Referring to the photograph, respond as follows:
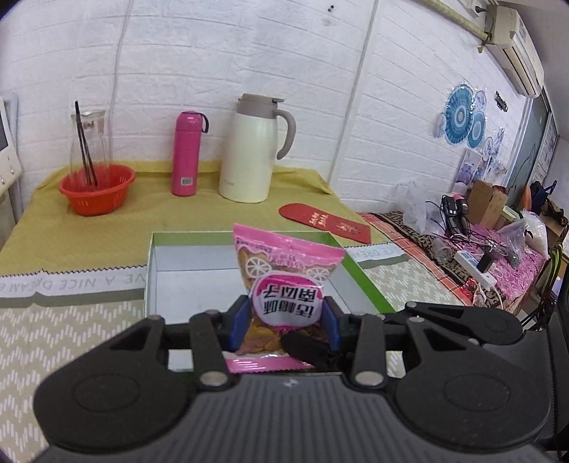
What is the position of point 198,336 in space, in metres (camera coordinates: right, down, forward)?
(-0.032, 0.033, 0.081)

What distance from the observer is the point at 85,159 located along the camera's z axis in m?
0.395

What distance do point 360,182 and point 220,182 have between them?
53.2cm

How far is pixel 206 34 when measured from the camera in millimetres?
470

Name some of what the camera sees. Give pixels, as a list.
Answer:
- glossy pink plastic-film snack bag (284,285)
- green cardboard box (152,271)
- table (53,342)

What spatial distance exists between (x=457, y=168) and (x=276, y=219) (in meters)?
1.151

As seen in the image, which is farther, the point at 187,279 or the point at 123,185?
the point at 123,185

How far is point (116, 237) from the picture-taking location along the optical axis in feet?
1.300

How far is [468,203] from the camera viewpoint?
4.329ft

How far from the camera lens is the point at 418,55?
734 millimetres

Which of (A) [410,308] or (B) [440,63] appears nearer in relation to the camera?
(A) [410,308]

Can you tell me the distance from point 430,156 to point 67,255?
1301 millimetres

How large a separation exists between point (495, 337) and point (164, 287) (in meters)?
0.374

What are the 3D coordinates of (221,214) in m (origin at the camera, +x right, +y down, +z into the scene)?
(-0.158, -0.050, 0.567)

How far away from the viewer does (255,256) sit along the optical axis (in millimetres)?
160

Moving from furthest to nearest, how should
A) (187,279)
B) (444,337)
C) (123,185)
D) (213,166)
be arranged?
(213,166)
(123,185)
(187,279)
(444,337)

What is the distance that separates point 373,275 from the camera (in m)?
0.484

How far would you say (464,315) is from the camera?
0.145m
